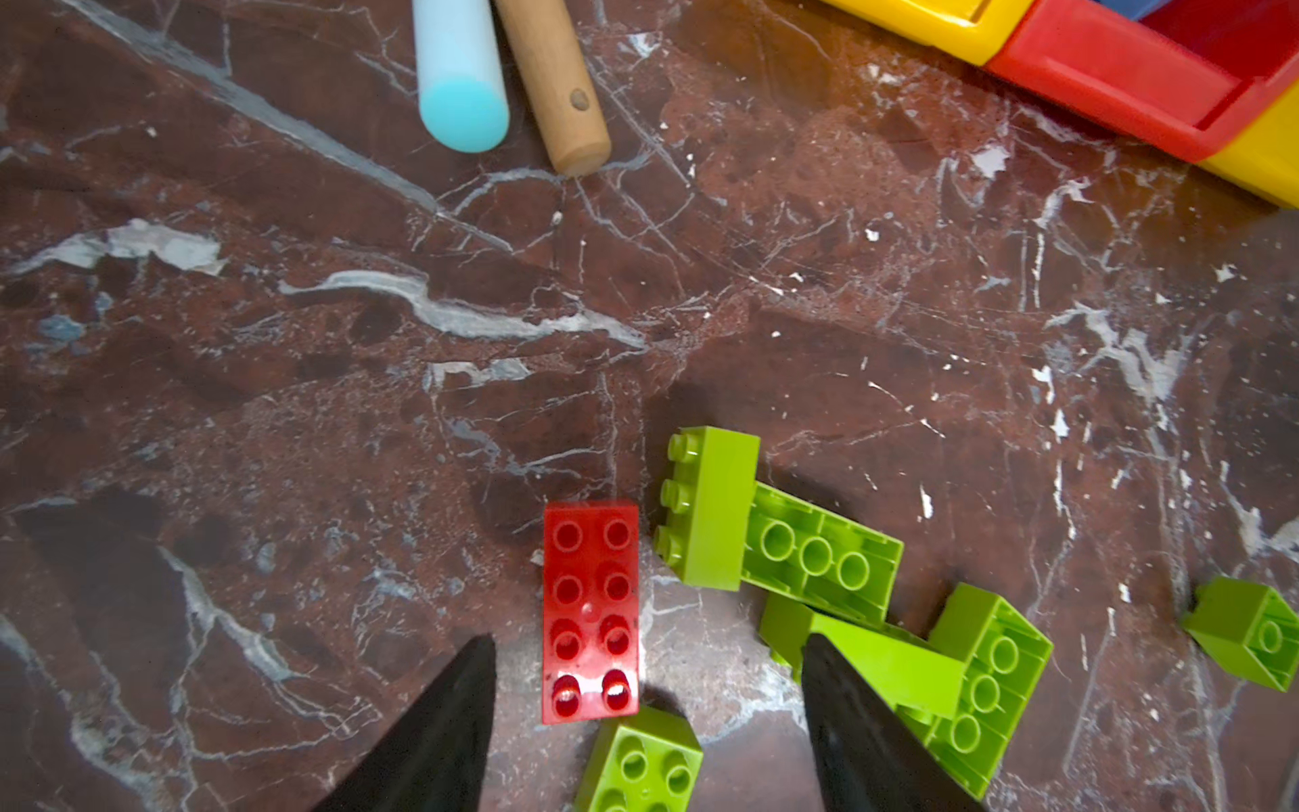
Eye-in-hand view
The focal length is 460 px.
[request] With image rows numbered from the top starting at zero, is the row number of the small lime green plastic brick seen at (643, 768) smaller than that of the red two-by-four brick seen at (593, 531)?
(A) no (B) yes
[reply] (A) no
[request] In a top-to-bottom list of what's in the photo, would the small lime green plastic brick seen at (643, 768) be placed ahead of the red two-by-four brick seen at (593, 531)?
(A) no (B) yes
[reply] (A) no
